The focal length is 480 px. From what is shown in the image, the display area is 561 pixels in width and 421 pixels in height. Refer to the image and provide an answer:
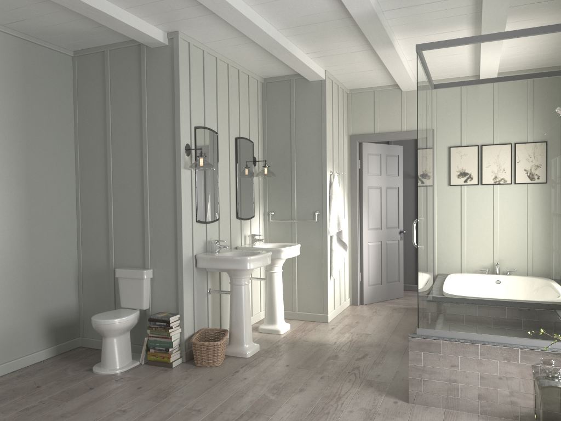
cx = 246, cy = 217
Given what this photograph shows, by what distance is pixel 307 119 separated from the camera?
213 inches

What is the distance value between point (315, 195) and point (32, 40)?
316 cm

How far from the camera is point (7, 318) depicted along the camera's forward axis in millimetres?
3901

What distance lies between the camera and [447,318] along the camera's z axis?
10.3ft

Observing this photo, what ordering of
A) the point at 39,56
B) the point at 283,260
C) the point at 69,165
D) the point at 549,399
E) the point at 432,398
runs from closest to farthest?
the point at 549,399 < the point at 432,398 < the point at 39,56 < the point at 69,165 < the point at 283,260

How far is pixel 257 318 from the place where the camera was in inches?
215

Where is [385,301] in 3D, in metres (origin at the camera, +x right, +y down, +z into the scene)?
(1.86, 1.12, 6.47)

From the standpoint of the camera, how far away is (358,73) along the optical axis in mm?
5458

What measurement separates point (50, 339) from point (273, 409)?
224 cm

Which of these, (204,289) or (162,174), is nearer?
(162,174)

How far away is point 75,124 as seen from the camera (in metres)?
4.54

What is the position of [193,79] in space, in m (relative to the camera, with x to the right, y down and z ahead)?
(-0.46, -1.21, 4.25)

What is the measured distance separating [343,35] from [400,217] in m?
3.19

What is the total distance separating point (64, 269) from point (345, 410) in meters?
2.77

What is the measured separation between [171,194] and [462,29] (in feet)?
9.27

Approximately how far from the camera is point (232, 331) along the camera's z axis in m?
4.30

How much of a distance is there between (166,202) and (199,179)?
38cm

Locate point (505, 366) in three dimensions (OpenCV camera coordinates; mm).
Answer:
(1585, 907, 2961)

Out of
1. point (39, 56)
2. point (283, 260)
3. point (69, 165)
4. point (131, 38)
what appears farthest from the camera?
point (283, 260)

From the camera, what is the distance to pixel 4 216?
12.7 ft

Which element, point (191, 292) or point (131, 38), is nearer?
point (131, 38)

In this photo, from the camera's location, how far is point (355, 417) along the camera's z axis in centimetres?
302

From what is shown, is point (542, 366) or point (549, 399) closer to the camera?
point (549, 399)
